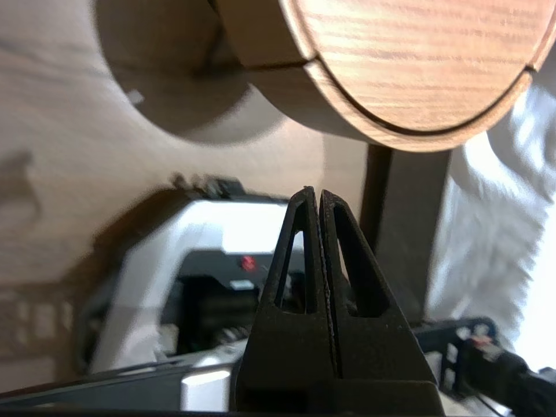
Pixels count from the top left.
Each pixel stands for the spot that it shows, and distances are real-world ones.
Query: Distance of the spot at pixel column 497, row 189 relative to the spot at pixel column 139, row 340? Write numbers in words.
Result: Seventy-six centimetres
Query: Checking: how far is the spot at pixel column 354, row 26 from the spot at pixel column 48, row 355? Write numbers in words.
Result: One hundred two centimetres
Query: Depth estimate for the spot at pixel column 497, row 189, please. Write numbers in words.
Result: Seventy-three centimetres
